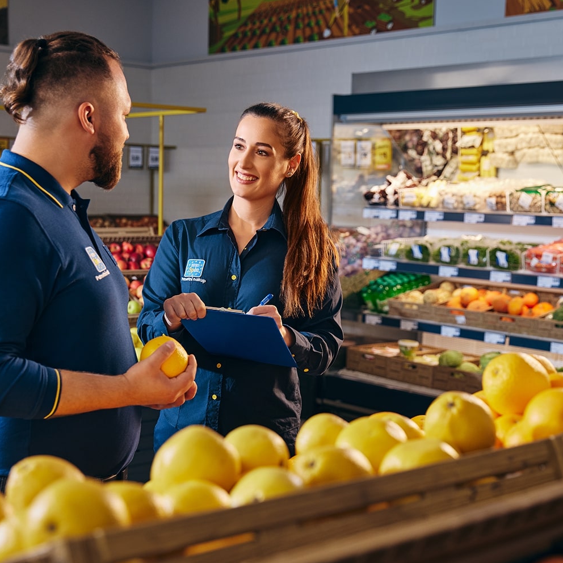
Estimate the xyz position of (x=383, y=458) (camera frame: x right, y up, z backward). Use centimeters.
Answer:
(16, -27, -112)

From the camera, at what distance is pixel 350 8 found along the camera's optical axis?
667cm

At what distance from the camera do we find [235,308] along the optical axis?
248 cm

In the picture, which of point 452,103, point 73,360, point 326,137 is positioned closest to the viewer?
point 73,360

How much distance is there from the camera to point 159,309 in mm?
2477

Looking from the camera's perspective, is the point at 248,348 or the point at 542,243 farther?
the point at 542,243

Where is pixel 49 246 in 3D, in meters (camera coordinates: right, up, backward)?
(-0.54, 0.08, -1.70)

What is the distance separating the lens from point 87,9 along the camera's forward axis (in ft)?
27.0

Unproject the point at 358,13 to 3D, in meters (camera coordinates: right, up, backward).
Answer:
(0.69, 2.41, -6.61)

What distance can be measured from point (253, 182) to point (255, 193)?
4 centimetres

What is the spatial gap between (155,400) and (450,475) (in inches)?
36.3

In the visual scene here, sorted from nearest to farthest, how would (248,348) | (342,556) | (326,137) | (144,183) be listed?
(342,556) → (248,348) → (326,137) → (144,183)

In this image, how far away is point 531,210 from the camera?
4.52 meters

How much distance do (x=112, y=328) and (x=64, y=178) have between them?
0.40 metres

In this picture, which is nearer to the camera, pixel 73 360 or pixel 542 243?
pixel 73 360

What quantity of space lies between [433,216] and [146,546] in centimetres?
447

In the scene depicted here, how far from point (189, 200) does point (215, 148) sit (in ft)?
2.30

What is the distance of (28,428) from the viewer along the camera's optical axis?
1.78 m

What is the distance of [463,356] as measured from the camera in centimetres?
506

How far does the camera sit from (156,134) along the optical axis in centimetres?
901

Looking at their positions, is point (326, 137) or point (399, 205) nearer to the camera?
point (399, 205)

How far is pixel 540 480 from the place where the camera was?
1.04m

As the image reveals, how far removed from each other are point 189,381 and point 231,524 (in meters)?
0.98
